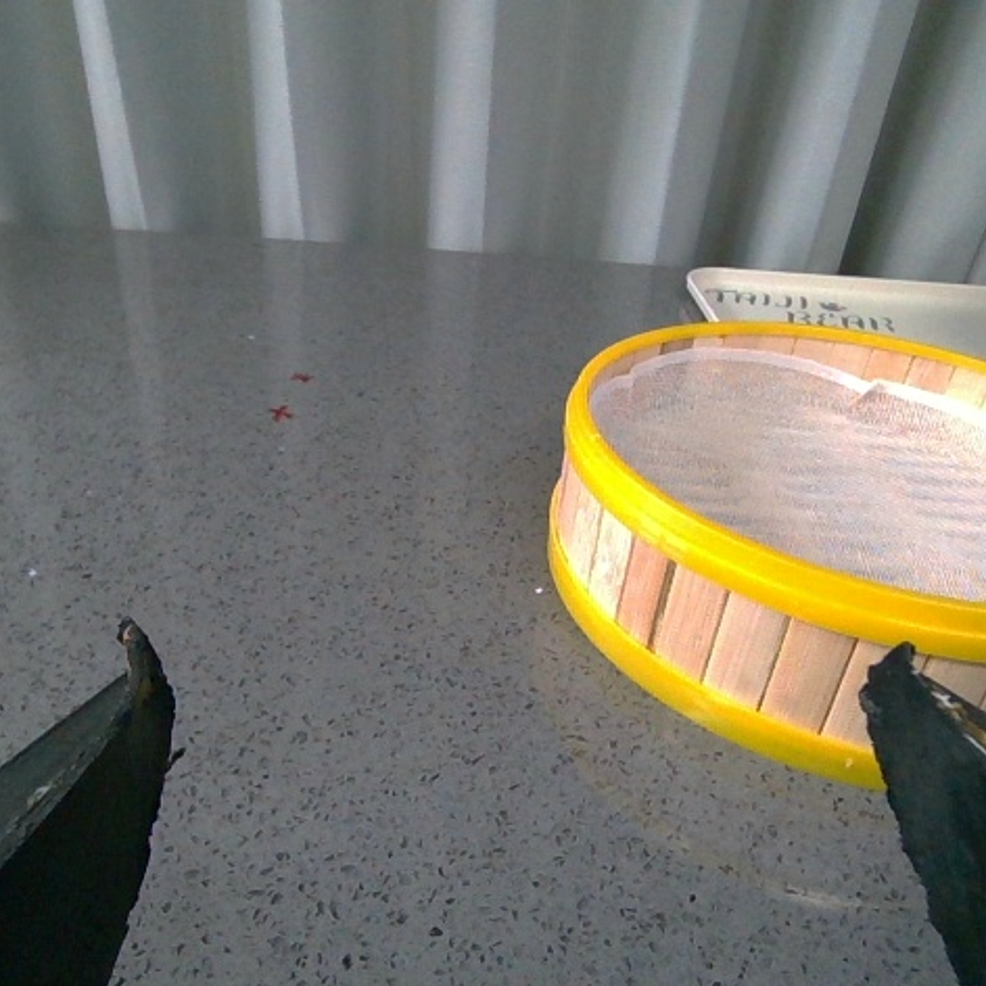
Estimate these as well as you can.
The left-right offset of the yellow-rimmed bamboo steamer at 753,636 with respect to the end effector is eight centimetres to the right.
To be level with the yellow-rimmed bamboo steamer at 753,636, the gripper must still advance eleven centimetres.
